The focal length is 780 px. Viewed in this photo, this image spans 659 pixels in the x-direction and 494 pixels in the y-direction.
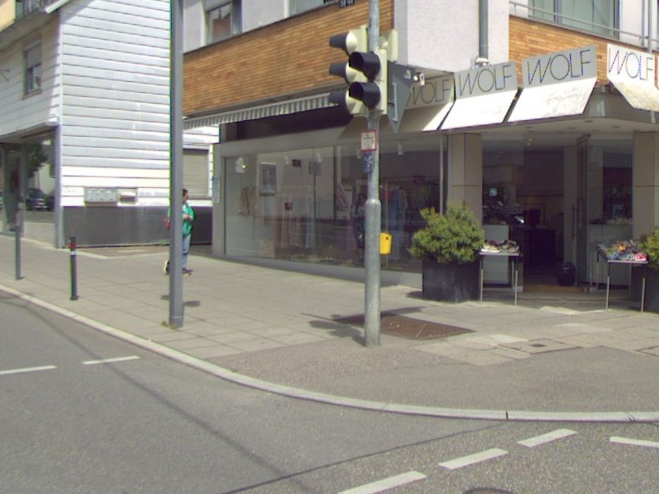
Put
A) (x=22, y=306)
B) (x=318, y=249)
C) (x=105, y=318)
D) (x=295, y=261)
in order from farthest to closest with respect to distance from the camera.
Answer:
(x=318, y=249), (x=295, y=261), (x=22, y=306), (x=105, y=318)

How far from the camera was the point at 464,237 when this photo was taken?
1074cm

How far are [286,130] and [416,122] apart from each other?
419cm

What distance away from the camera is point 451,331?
8709 millimetres

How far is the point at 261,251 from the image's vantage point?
17.4m

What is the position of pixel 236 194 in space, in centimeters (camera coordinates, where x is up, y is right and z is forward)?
(114, -209, 1782)

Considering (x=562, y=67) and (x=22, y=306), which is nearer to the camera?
(x=562, y=67)

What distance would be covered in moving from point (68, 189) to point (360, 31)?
14.6 meters

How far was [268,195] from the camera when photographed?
721 inches

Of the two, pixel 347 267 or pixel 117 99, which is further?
pixel 117 99

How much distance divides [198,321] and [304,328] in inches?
54.0

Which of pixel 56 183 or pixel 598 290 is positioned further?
pixel 56 183

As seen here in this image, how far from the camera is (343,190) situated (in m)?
19.5

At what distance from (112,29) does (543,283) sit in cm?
1387

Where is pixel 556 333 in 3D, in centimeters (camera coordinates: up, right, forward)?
(-93, 252, 847)

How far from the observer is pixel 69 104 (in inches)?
805

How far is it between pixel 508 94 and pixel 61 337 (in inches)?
251

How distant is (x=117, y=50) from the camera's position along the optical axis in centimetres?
2112

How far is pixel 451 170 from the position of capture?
39.1 ft

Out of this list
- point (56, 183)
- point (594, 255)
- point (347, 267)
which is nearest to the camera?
point (594, 255)

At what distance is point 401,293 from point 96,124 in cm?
1226

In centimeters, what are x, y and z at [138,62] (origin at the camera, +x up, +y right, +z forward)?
(486, -517, 2147)

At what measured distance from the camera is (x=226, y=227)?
57.9 feet
